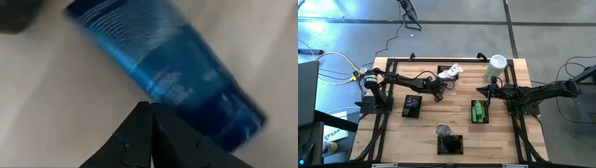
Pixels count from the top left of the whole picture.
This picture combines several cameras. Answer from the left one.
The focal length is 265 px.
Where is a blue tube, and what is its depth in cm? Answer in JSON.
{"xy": [168, 64], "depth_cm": 11.3}
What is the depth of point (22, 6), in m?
0.125
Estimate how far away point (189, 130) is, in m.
0.078
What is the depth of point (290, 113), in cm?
12.0
